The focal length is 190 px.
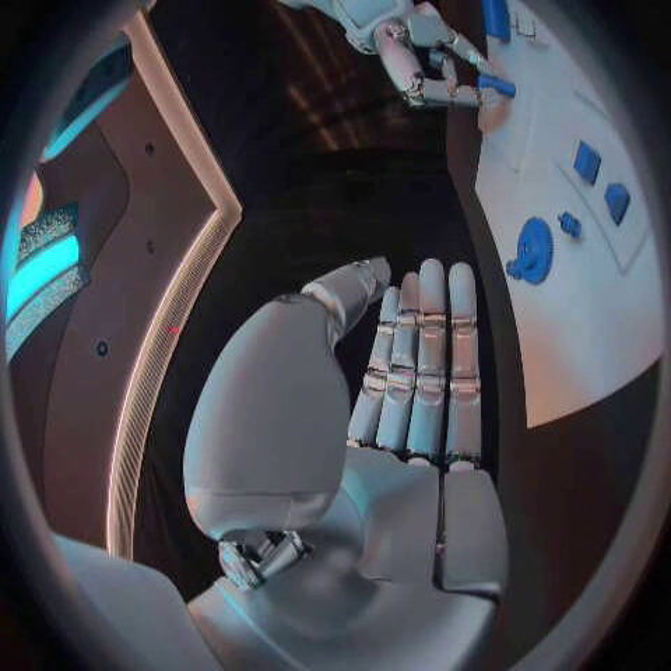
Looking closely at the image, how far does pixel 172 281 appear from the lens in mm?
1039

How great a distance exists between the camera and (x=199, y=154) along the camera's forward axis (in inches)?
42.78

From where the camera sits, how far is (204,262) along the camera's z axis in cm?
118.1

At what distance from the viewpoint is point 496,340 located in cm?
26.9

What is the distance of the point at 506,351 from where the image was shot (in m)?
0.234

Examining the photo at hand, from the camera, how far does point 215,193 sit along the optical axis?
4.086 feet

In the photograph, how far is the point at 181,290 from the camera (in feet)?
3.493

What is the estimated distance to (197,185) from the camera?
1.124 m

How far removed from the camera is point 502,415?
224 mm
